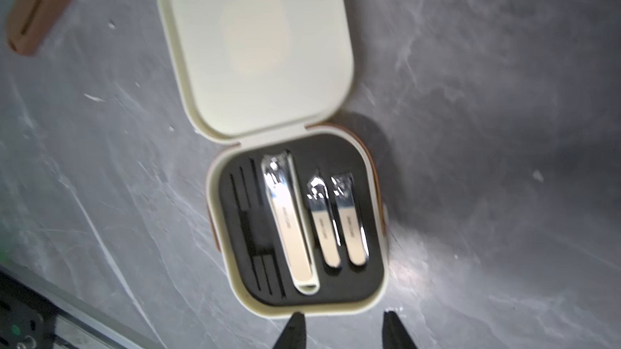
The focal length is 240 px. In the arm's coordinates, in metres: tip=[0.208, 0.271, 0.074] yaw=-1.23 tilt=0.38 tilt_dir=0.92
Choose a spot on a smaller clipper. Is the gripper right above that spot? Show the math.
Smaller clipper: pixel (353, 231)
Where the gripper would land: (351, 267)
Gap right in the image ≈ 0.000 m
Gap up in the image ≈ 0.021 m
Image right, in the arm's axes = (cos(yaw), sin(yaw)) = (cos(-1.23), sin(-1.23)) = (0.334, -0.942)
Image up, in the arm's axes = (-sin(yaw), cos(yaw)) = (0.942, 0.334)
Move = gap right × image right + gap up × image up = 0.000 × (0.334, -0.942) + 0.021 × (0.942, 0.334) = (0.020, 0.007) m
Goal = tip + move = (0.208, 0.271) + (0.020, 0.007) = (0.228, 0.278) m
Distance to move = √(0.020² + 0.007²) = 0.021 m
Lined up (within 0.02 m)? 0.021 ≥ 0.02, so no
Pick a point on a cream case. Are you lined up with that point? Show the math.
Cream case: pixel (258, 37)
Where the gripper would land: (351, 267)
Gap right in the image ≈ -0.061 m
Gap up in the image ≈ 0.127 m
Image right, in the arm's axes = (cos(yaw), sin(yaw)) = (cos(-1.23), sin(-1.23)) = (0.334, -0.942)
Image up, in the arm's axes = (-sin(yaw), cos(yaw)) = (0.942, 0.334)
Move = gap right × image right + gap up × image up = -0.061 × (0.334, -0.942) + 0.127 × (0.942, 0.334) = (0.099, 0.100) m
Goal = tip + move = (0.208, 0.271) + (0.099, 0.100) = (0.307, 0.371) m
Distance to move = √(0.099² + 0.100²) = 0.141 m
Lined up (within 0.02 m)? 0.141 ≥ 0.02, so no
